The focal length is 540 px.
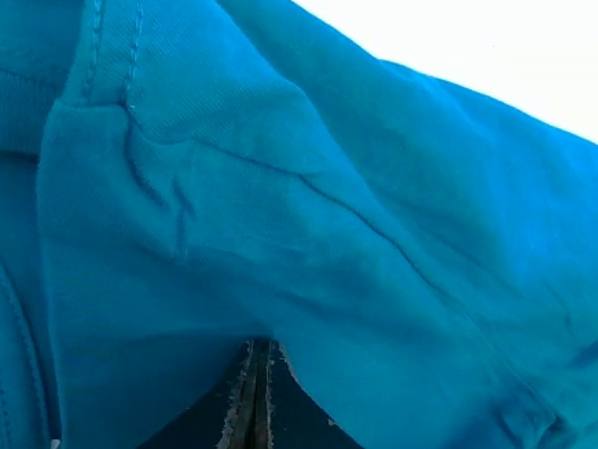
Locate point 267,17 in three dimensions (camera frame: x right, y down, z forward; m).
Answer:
(-0.008, -0.049, 0.130)

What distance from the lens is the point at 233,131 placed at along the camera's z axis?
126 millimetres

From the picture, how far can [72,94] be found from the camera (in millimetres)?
107

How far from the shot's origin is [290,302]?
0.481ft

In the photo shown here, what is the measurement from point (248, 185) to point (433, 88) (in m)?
0.064

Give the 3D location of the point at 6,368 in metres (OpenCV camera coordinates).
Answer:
(-0.066, 0.032, 0.118)

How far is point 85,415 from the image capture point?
0.127 metres

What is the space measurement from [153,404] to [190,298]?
0.030m

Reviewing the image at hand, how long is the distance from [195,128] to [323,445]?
0.075 m

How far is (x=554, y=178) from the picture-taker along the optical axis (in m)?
0.188

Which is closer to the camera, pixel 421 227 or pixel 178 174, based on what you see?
pixel 178 174

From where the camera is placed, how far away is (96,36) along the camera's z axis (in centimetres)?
10.6

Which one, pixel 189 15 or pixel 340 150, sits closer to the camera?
pixel 189 15

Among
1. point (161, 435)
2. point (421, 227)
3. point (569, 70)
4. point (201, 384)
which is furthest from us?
point (569, 70)

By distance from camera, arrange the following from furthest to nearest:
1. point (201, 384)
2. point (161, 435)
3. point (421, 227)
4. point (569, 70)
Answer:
1. point (569, 70)
2. point (421, 227)
3. point (201, 384)
4. point (161, 435)

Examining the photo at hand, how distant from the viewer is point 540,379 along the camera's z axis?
0.671ft

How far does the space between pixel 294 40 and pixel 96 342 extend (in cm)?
8.7

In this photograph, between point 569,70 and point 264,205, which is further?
point 569,70

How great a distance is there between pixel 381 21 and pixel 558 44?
0.077 meters

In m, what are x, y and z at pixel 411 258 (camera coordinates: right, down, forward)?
(0.033, 0.010, 0.160)

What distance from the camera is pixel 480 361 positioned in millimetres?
185

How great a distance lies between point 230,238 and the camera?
13.0cm

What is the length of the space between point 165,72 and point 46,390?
0.079 meters
